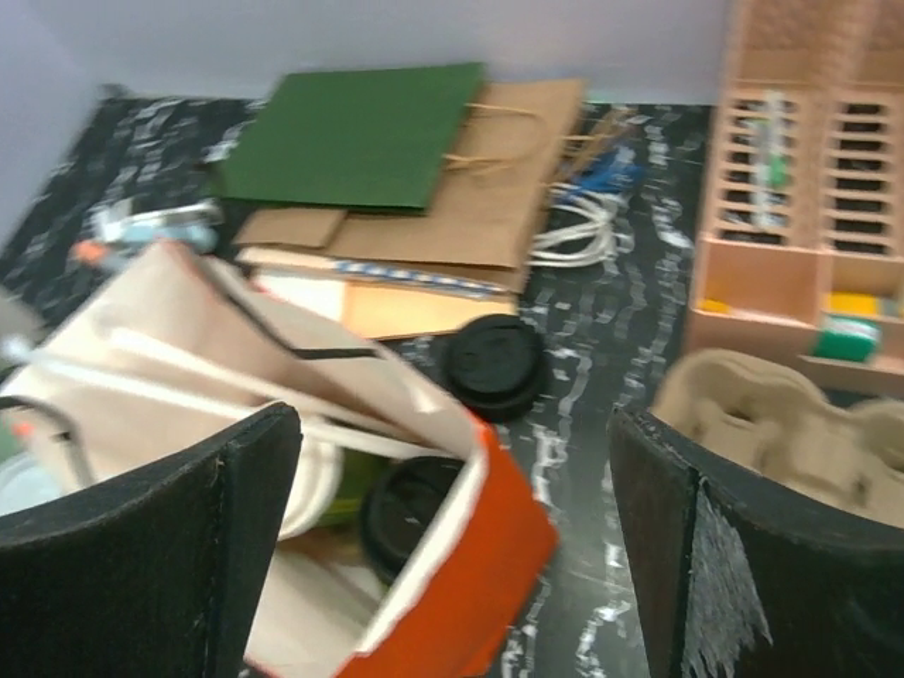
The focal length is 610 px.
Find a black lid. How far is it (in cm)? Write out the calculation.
Location: (495, 359)
Endpoints: (460, 328), (533, 401)
Size in the image = √((533 - 460)² + (401 - 328)²) = 103 px
Real size ≈ 8.6 cm
Depth = focal length · real size / size in the image = 610 · 8.6 / 103 = 50.9 cm
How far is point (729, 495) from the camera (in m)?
0.088
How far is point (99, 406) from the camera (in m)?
0.316
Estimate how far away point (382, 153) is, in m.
0.613
